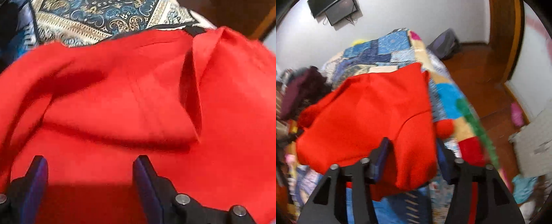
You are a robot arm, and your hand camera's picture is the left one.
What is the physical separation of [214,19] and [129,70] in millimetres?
1862

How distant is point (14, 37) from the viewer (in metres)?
0.23

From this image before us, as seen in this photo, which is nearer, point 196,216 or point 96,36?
point 196,216

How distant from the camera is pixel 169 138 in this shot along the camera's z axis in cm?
13.4

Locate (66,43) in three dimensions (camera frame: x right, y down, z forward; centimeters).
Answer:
(-8.9, -9.0, 23.7)

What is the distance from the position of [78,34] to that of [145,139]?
7.11 inches

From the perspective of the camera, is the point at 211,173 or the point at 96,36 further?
the point at 96,36

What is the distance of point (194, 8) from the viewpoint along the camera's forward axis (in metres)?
1.61

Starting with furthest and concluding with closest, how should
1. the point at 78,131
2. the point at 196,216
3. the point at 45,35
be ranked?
the point at 45,35 > the point at 78,131 > the point at 196,216

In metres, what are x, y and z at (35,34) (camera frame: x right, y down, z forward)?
(-0.134, -0.106, 0.231)

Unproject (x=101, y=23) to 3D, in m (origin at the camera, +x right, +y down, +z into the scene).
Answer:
(-0.045, -0.117, 0.244)

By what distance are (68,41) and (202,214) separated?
9.54 inches

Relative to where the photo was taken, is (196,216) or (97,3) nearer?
(196,216)

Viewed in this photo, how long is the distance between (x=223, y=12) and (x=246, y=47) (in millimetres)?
2042

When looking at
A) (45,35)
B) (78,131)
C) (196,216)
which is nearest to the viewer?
(196,216)

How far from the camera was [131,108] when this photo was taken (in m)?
0.14

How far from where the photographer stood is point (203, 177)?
130 mm

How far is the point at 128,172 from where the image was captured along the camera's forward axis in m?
0.12

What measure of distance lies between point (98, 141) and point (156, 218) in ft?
0.22

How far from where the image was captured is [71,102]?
0.423 feet

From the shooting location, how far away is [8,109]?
98mm

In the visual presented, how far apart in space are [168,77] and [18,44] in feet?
0.68

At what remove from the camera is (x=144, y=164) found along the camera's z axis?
10.6 cm
